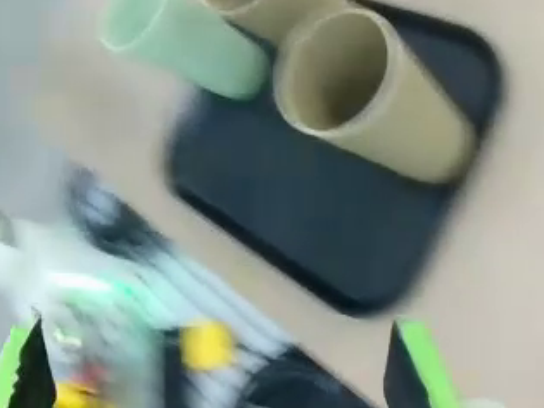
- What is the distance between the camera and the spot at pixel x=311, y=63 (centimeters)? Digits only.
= 42.4
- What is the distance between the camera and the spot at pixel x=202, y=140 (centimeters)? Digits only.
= 68.0
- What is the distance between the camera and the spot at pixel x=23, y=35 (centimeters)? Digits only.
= 293.7
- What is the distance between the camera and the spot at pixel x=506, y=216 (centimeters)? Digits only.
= 46.4
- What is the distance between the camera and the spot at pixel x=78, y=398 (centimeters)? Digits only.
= 85.2
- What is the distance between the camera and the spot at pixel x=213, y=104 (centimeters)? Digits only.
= 68.5
